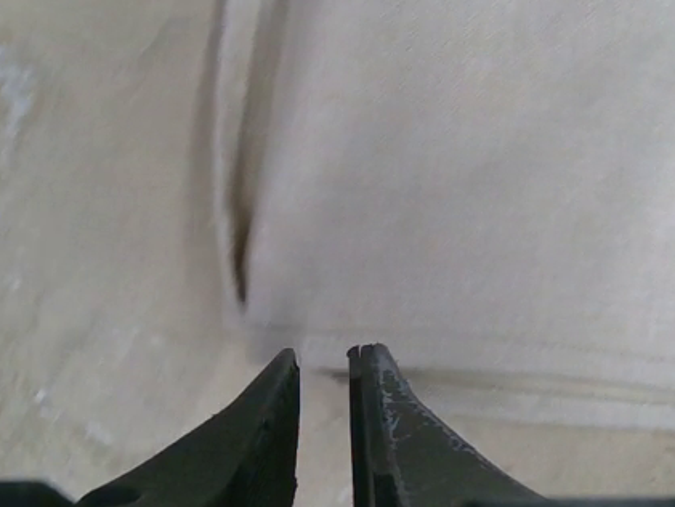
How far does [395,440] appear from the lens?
3.79 inches

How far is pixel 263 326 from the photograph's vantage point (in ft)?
0.656

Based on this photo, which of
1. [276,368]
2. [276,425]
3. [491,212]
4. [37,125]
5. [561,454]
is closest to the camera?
[276,425]

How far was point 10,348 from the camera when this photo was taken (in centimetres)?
19.2

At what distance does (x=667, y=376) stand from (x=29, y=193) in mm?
201

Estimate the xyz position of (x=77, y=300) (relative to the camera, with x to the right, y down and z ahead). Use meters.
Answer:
(-0.071, 0.013, 0.192)

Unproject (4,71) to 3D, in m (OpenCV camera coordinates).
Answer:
(-0.085, -0.046, 0.178)

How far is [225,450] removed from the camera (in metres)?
0.093

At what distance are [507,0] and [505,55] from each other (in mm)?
15

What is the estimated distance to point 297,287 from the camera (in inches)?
7.83

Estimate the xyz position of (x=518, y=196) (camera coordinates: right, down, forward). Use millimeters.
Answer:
(54, -17, 202)

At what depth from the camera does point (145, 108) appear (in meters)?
0.184

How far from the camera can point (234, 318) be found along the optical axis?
199 millimetres

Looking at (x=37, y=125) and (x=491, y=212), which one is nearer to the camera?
(x=37, y=125)

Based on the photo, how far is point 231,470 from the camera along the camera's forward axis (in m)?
0.085

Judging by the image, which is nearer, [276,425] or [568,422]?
[276,425]

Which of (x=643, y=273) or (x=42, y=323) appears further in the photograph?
(x=643, y=273)

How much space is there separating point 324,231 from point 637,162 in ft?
0.320

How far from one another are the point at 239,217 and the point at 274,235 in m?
0.011

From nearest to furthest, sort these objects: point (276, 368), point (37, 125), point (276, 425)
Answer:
point (276, 425) < point (276, 368) < point (37, 125)

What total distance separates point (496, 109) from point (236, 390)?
0.111 metres

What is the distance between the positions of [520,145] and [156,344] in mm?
119

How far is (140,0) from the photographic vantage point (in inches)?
7.01
